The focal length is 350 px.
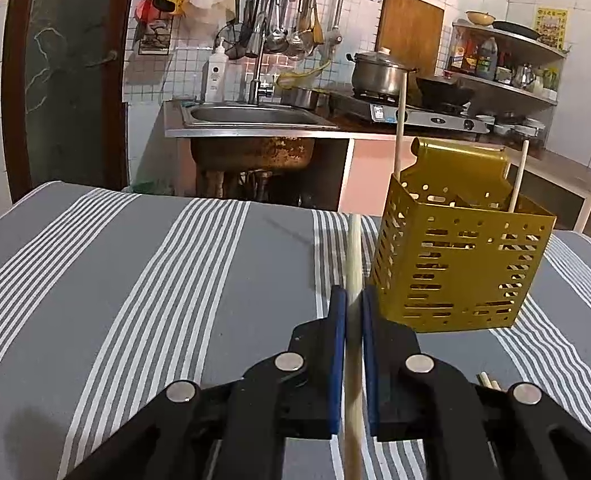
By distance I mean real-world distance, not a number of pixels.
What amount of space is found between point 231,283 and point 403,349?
0.272 meters

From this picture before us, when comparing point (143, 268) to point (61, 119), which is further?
point (61, 119)

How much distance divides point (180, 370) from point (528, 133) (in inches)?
80.08

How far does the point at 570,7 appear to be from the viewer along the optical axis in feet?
4.067

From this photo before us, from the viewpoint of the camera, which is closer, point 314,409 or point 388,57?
point 314,409

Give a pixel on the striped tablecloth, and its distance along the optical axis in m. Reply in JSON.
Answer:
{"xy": [129, 303], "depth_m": 0.293}

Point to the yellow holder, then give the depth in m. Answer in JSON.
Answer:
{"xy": [460, 275], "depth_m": 0.273}

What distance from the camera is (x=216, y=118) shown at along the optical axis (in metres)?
1.133

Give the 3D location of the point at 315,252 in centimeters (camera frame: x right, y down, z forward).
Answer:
(2.3, 1.5, 40.2)

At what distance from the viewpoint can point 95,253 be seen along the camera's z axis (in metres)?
0.346

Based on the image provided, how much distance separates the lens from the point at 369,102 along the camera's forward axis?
1245 mm

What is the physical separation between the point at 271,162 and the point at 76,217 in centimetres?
81.2

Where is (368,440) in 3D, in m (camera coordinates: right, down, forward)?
(0.043, 0.137, 0.203)

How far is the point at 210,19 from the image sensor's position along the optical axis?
1145 millimetres

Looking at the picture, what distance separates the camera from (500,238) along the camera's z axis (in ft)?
0.844

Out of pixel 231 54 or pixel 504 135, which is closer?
pixel 231 54

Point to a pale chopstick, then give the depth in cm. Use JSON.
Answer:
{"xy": [353, 393], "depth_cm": 10.3}

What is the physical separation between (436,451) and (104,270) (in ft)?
1.163

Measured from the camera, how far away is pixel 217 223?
1.428 feet

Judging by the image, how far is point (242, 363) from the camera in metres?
0.256
